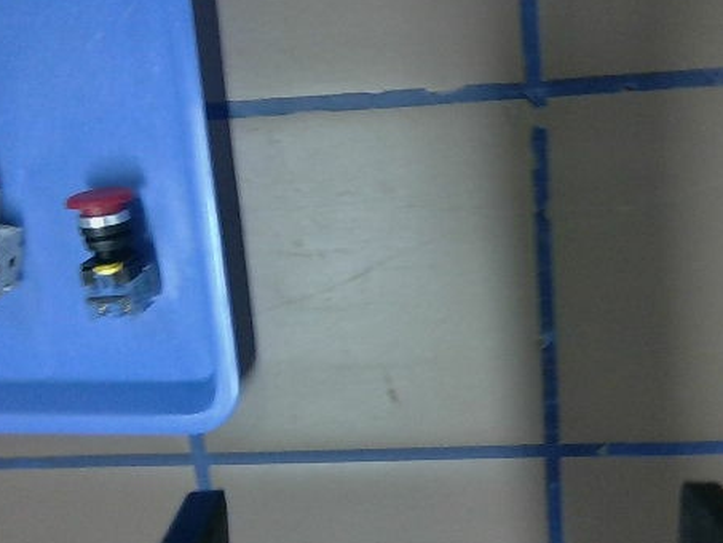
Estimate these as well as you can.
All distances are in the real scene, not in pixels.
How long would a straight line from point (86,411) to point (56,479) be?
Roughly 8.7 cm.
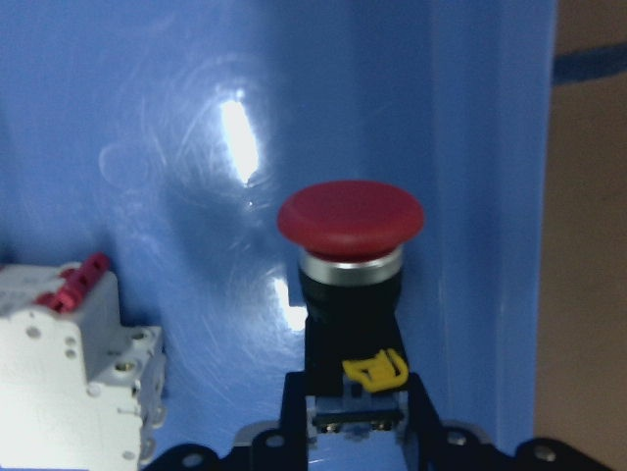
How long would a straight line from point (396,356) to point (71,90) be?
Roughly 13.8 cm.
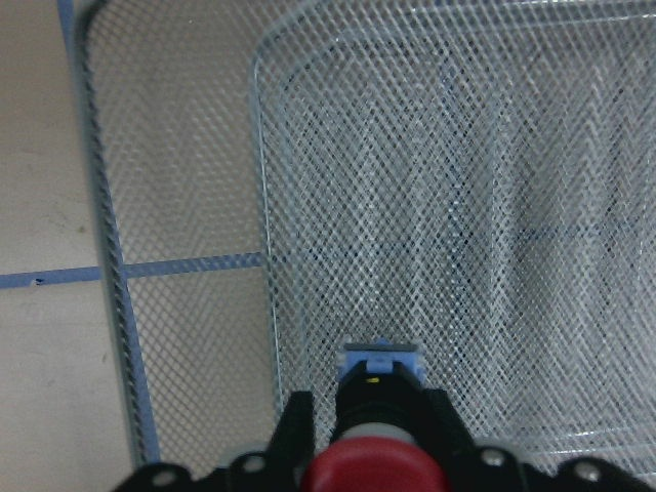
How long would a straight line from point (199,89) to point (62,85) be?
Roughly 8.9 cm.
